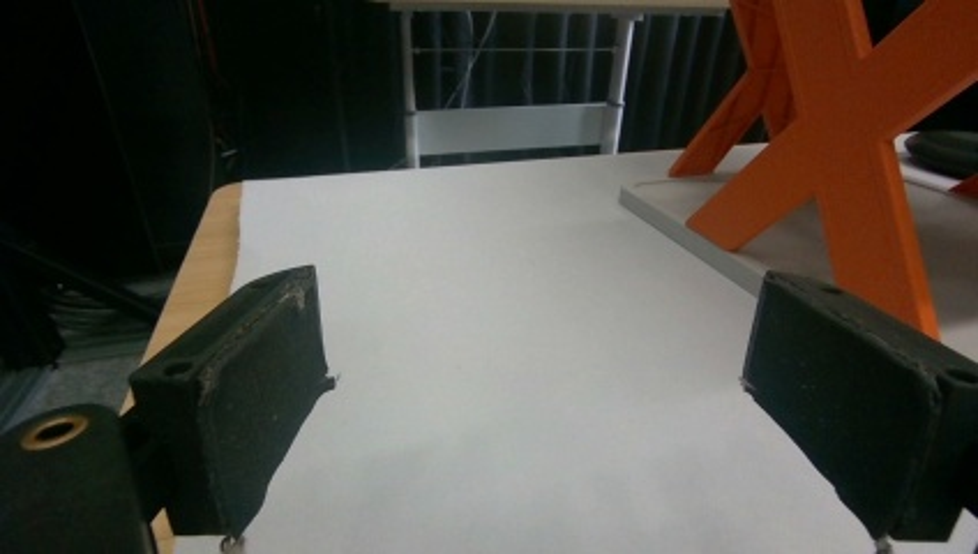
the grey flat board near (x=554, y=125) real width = 134 mm
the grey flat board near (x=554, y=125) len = 665 mm
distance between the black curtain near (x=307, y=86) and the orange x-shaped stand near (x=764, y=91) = 1613 mm
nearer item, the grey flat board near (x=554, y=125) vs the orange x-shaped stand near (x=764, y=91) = the orange x-shaped stand
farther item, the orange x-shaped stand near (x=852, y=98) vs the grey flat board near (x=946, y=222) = the grey flat board
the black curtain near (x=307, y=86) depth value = 1661 mm
